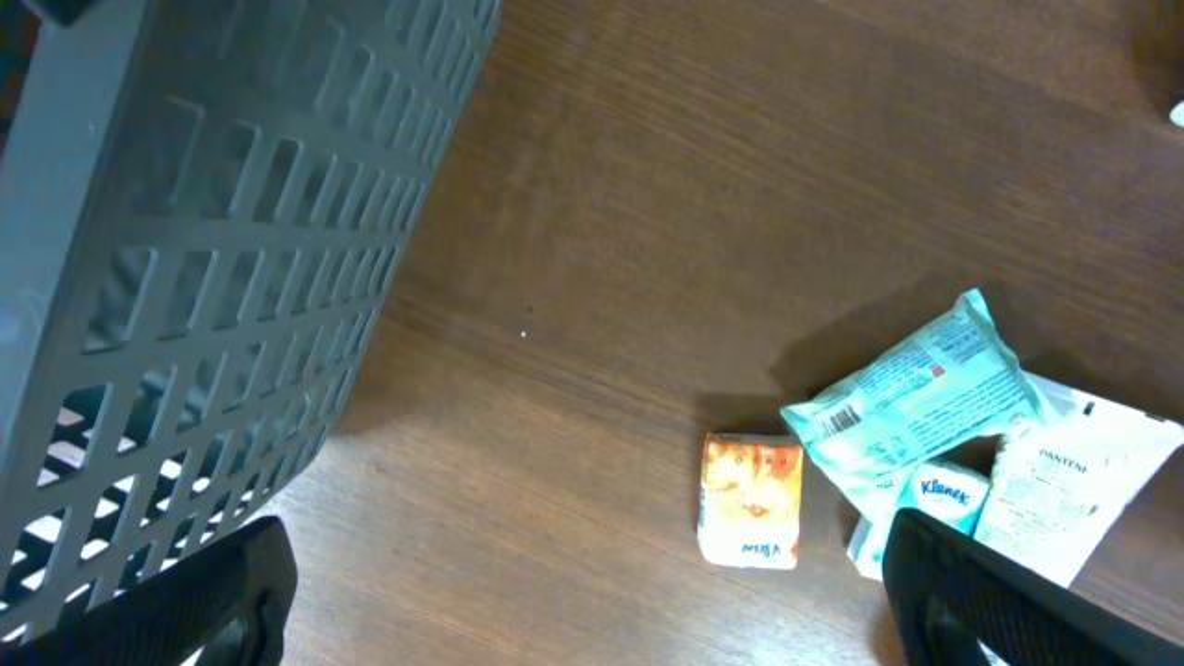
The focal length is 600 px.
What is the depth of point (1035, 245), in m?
0.341
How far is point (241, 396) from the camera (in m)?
0.236
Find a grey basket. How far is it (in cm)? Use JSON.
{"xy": [232, 128], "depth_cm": 15.9}
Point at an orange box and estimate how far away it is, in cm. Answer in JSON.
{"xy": [750, 487], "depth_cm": 34.5}
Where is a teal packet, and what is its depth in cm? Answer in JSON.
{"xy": [944, 391], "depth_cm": 31.7}
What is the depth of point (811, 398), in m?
0.362
